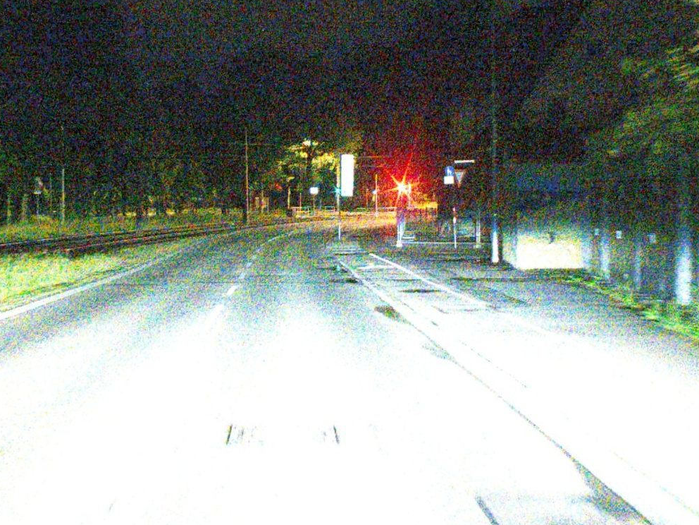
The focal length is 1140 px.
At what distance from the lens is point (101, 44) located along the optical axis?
63.0 m

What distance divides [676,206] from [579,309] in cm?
350

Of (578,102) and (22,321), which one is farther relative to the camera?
(578,102)

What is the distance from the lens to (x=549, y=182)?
29.6 metres

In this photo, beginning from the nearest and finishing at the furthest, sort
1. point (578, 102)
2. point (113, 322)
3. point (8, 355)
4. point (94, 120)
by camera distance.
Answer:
point (8, 355), point (113, 322), point (578, 102), point (94, 120)

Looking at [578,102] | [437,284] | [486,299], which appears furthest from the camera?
[578,102]

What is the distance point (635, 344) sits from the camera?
12304mm

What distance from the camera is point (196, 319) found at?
15.9m

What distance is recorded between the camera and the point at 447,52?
7322 cm

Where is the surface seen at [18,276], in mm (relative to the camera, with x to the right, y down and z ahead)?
(-5984, 244, 20430)

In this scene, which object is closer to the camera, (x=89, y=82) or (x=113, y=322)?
(x=113, y=322)

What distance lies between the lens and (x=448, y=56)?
73.2 m

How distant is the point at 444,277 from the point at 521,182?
6.12 meters

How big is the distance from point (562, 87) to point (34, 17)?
2894cm

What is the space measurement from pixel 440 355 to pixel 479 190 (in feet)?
150

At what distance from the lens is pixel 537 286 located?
70.7ft

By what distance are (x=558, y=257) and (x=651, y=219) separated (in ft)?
27.8

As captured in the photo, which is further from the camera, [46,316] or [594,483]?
[46,316]

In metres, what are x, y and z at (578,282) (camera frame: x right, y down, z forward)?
(4.43, 0.37, 22.24)

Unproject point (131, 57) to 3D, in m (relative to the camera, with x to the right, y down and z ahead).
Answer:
(-14.72, -13.16, 76.01)

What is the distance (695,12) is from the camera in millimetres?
13103

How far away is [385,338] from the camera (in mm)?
14069

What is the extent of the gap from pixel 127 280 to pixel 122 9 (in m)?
56.9
